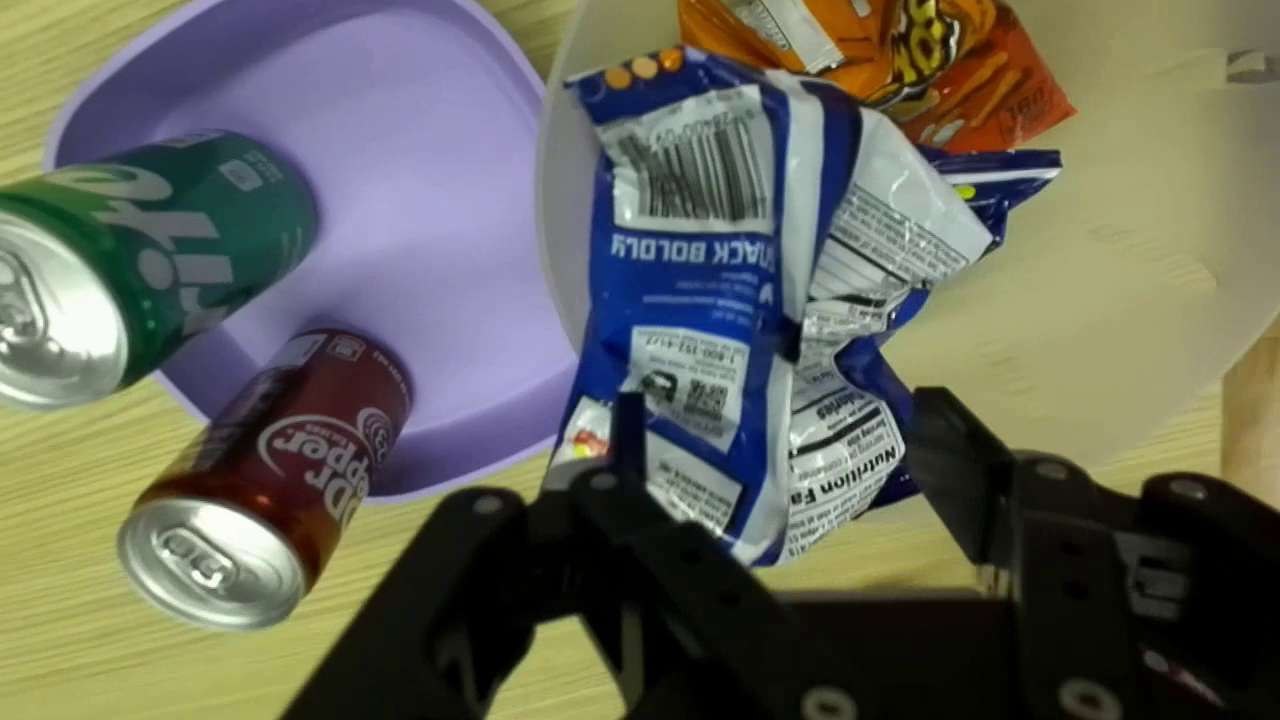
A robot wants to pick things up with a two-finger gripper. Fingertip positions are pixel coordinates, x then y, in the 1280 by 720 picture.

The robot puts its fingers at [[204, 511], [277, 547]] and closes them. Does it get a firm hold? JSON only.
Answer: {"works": false, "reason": "too_narrow"}

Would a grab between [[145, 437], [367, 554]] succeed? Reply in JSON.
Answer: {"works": true}

